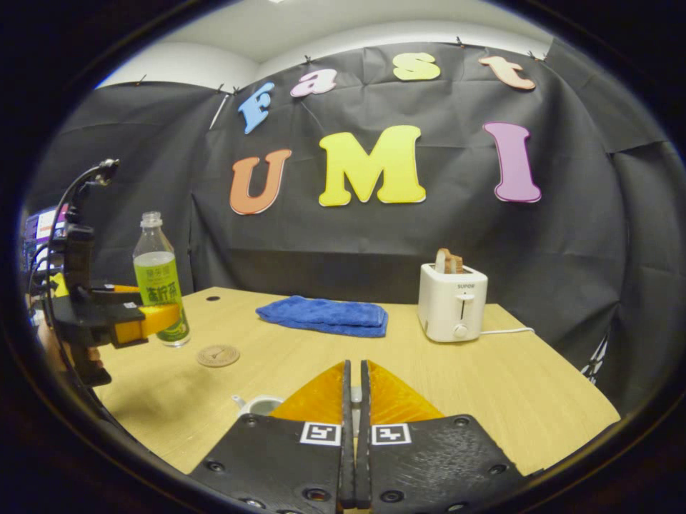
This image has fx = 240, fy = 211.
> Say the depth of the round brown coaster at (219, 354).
approximately 37.2 cm
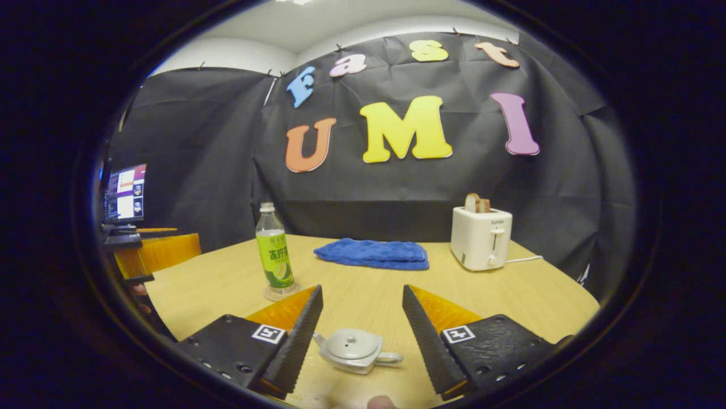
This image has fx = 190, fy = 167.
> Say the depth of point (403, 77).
approximately 60.6 cm
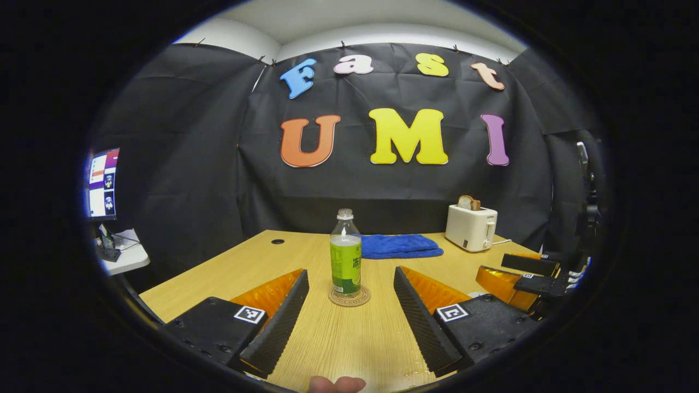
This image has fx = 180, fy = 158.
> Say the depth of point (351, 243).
approximately 28.1 cm
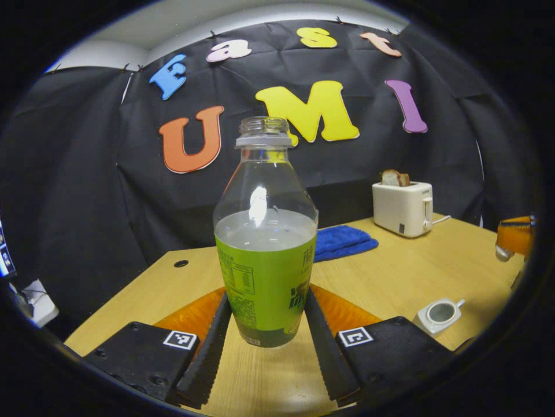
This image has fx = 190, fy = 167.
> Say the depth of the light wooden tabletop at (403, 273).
approximately 29.9 cm
